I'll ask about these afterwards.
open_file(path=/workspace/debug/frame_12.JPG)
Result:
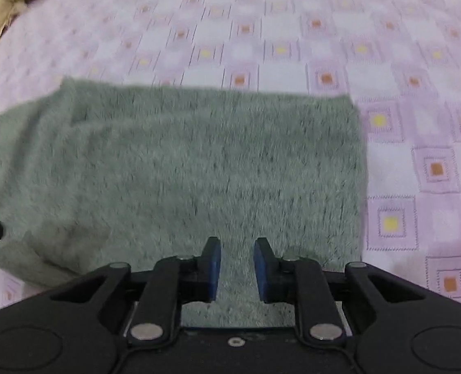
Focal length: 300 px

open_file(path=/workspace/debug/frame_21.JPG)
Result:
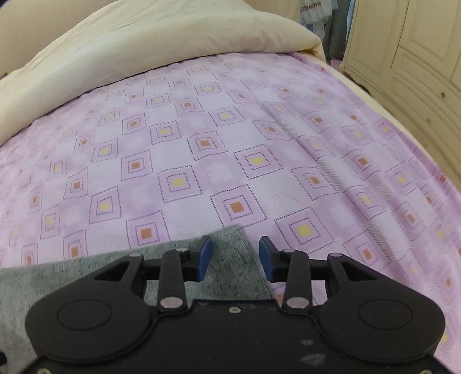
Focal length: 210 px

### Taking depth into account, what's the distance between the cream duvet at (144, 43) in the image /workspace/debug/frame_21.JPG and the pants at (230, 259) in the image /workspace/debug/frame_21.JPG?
0.465 metres

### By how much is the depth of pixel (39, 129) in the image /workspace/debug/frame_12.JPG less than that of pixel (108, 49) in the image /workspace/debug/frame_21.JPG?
0.045 metres

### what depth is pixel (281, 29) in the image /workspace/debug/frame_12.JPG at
0.267 metres

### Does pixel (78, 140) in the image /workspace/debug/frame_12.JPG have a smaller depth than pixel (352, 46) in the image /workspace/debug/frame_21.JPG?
yes

